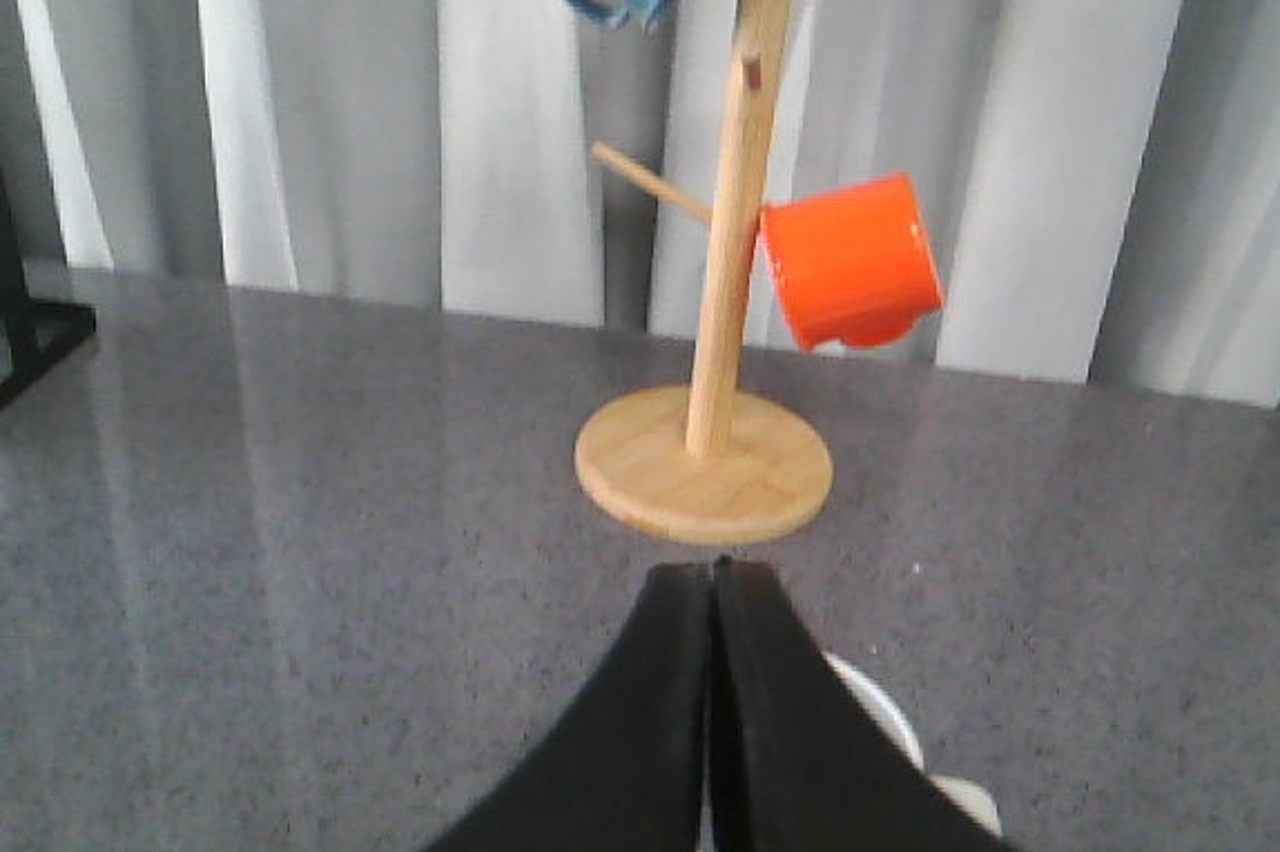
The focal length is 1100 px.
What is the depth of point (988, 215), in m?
0.64
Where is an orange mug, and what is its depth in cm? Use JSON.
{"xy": [850, 253], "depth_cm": 47.2}
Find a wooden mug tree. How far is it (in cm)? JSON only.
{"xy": [701, 465], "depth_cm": 54.6}
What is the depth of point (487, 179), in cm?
65.2
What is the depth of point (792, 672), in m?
0.09
